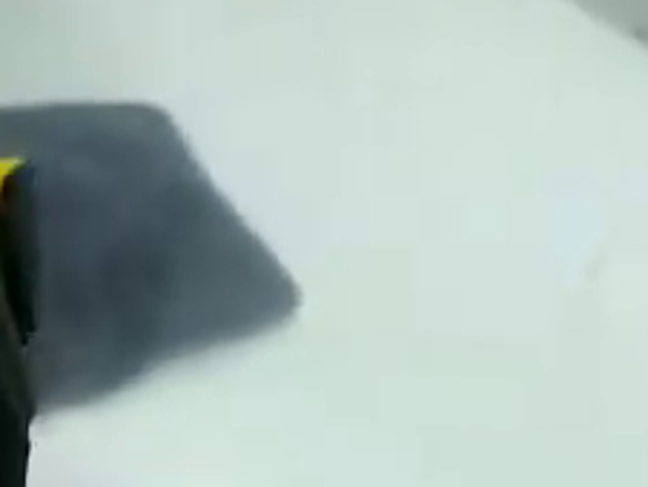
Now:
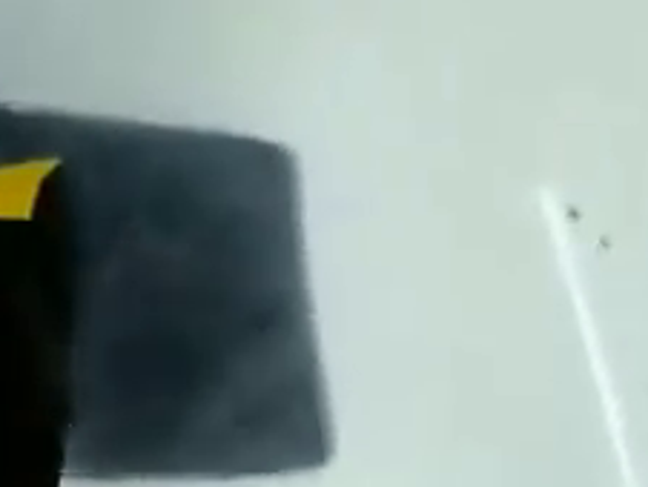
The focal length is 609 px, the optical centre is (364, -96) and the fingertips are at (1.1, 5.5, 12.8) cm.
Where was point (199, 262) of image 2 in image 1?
[146, 253]
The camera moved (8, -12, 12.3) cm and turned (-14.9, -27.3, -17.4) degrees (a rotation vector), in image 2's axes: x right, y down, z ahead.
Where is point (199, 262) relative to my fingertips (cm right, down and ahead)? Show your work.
Match in image 1: (146, 253)
Lens distortion: too large to triangulate
Depth ≈ 25.0 cm
Right of the camera ≈ -8.0 cm
Down from the camera ≈ 17.3 cm
From the fingertips = (right, down, depth) − fingertips = (-8.0, 17.3, 25.0) − (1.1, 5.5, 12.8) = (-9.1, 11.8, 12.2) cm
Would closing now pinch that exact spot? no
